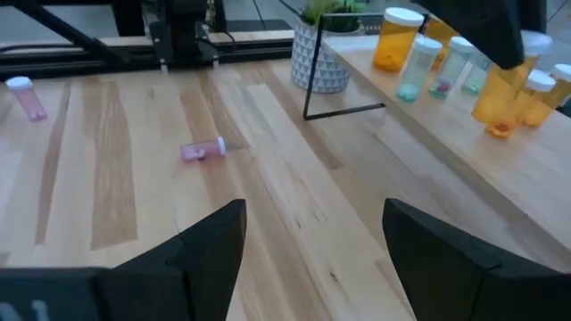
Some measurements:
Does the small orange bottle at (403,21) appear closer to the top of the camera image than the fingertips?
Yes.
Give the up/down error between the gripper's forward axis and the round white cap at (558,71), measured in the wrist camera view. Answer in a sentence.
To line the gripper up with the round white cap at (558,71) in its own frame, it must move 4.0 centimetres up.
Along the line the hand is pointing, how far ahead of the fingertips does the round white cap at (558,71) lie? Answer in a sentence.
Counting only the direction the gripper points, the round white cap at (558,71) is ahead of the jaw tips by 19.3 centimetres.
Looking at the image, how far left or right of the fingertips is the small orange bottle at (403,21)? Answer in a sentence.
The lateral move that lines the hand up with the small orange bottle at (403,21) is 11.8 centimetres right.
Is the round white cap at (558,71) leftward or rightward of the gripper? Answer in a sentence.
The lateral correction needed for the round white cap at (558,71) is to the right.
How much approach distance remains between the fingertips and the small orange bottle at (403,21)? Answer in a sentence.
Depth-wise, along the approach, the small orange bottle at (403,21) lies in front of the fingers by 26.7 centimetres.
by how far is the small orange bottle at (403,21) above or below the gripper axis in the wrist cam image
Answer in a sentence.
In gripper coordinates, the vertical delta from the gripper's pointing axis to the small orange bottle at (403,21) is 9.0 centimetres up.
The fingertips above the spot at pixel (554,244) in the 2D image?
Yes.
